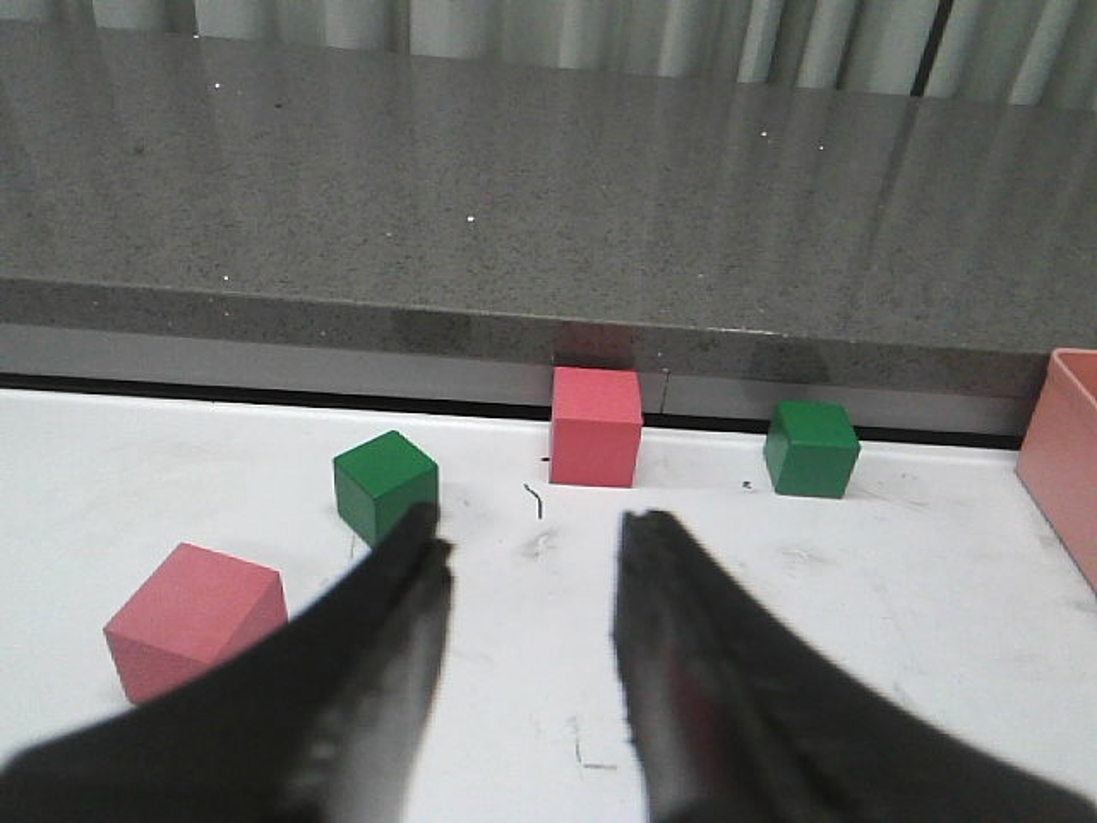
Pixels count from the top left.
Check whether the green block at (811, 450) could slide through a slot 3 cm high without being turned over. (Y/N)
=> N.
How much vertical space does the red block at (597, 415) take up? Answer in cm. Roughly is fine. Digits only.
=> 6
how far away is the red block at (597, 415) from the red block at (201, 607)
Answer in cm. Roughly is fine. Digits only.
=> 26
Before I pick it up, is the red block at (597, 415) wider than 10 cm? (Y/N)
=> N.
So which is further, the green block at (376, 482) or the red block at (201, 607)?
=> green block
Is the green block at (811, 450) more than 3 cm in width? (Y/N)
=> Y.
